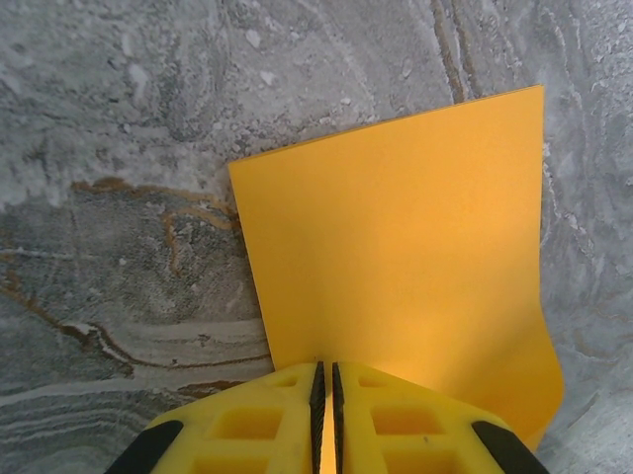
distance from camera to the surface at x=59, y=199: 2.4 in
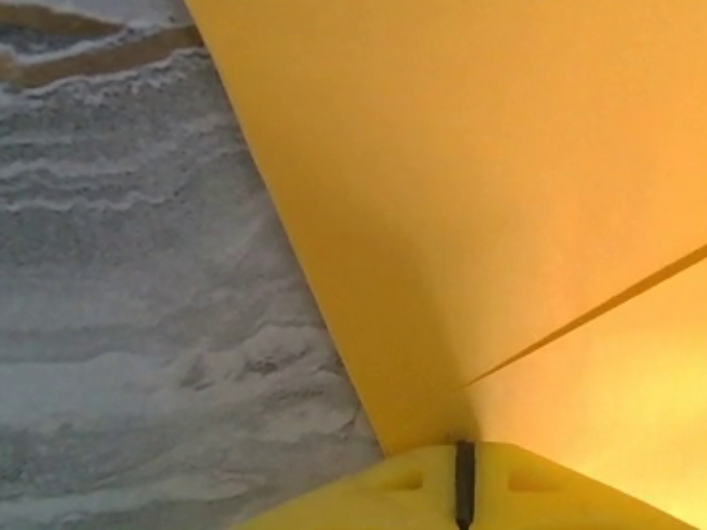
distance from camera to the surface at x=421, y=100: 2.9 in
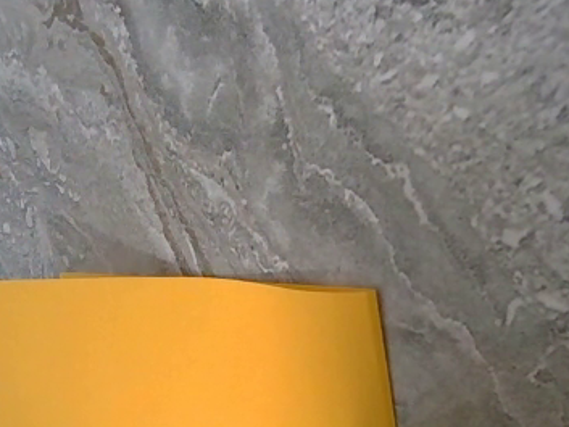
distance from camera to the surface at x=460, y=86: 2.8 in
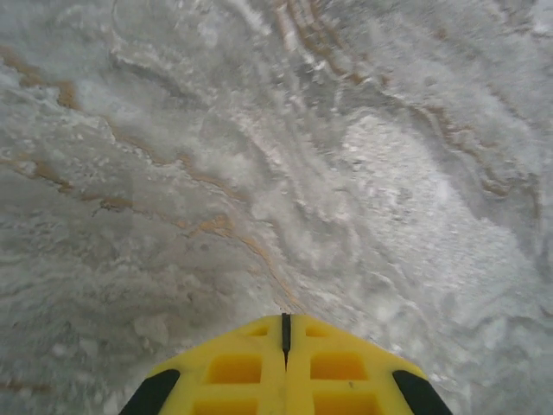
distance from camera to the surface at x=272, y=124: 4.4 in
